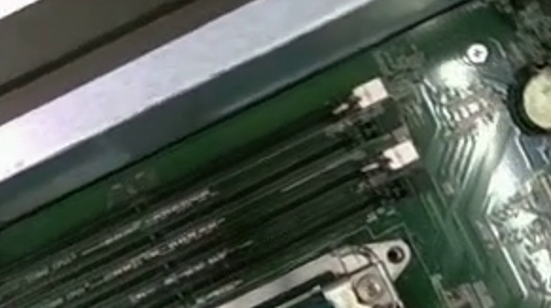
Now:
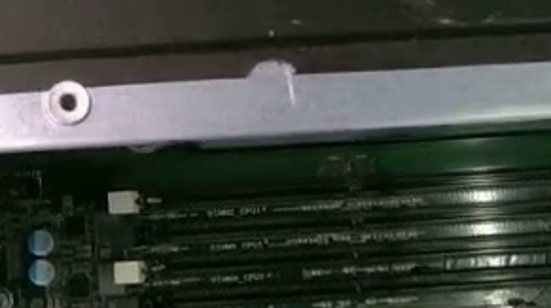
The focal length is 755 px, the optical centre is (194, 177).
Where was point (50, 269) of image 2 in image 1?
out of view
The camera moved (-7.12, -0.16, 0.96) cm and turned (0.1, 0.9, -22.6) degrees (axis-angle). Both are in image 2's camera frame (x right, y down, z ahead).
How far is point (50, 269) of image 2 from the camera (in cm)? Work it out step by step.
Same point in image 1: out of view, so can't triangulate
Depth by eye ≈ 22.3 cm
